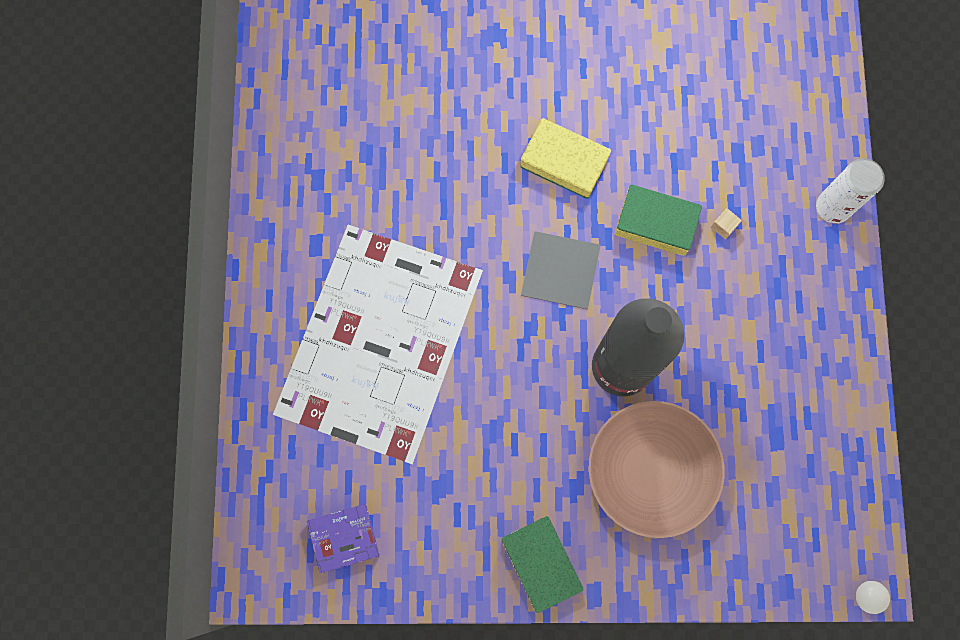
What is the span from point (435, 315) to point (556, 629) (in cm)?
107.0

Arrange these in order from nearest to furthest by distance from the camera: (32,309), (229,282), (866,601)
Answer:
(866,601)
(229,282)
(32,309)

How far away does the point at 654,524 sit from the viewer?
4.619 feet

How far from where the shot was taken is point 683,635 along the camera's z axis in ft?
7.47

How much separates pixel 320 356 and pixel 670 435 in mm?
507

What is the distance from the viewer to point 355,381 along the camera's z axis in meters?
1.48

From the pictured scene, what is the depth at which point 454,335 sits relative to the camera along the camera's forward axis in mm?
1488

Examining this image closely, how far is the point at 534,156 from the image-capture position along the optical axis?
4.951 ft

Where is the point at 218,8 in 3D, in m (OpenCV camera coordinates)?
(-0.371, -0.442, 1.472)

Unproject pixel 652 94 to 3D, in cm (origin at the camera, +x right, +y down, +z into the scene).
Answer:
(26.0, -34.0, 156.6)

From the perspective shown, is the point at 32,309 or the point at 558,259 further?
the point at 32,309

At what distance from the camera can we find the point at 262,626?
2.28m

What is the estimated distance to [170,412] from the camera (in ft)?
7.82

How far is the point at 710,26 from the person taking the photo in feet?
5.21

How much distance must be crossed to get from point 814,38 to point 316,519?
3.377 feet

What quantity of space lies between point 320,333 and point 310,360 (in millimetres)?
41
